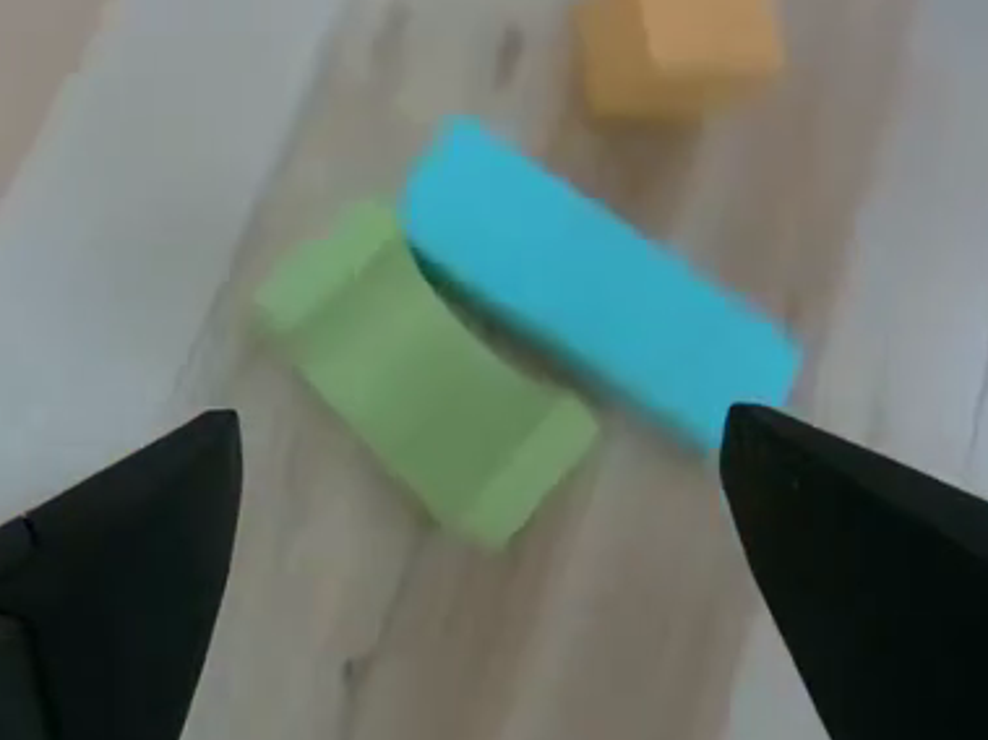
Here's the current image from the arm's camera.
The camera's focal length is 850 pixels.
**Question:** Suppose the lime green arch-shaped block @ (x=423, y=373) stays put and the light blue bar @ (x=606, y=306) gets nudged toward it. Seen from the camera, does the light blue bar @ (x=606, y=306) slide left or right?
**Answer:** Left.

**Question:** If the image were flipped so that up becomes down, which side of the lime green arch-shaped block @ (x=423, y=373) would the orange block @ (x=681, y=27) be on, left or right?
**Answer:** Right.

